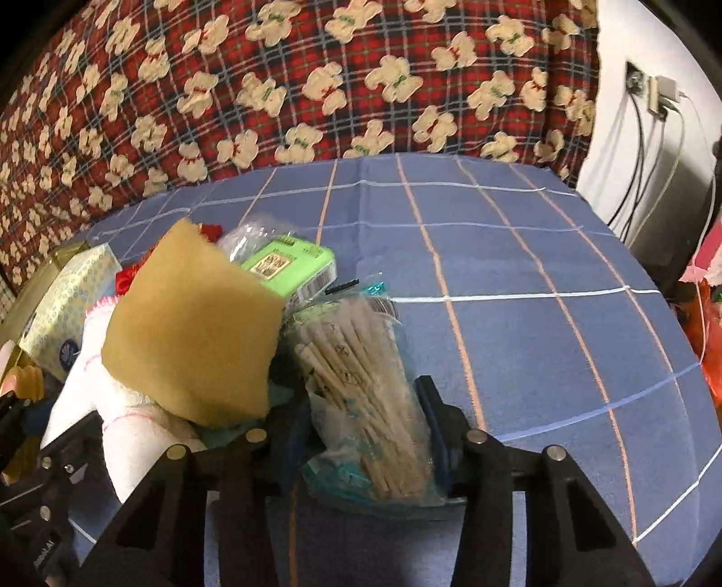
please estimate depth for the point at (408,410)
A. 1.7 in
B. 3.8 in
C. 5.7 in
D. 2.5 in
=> B. 3.8 in
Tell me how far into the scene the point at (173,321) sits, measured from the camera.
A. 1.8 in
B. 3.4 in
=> B. 3.4 in
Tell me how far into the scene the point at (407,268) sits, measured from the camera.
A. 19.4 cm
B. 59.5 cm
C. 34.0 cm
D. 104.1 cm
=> A. 19.4 cm
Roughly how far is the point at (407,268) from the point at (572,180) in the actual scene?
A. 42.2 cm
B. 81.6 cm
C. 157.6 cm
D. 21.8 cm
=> A. 42.2 cm
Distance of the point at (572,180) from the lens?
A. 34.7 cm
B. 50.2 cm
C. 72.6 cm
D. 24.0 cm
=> A. 34.7 cm
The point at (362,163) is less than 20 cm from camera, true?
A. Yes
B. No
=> B. No
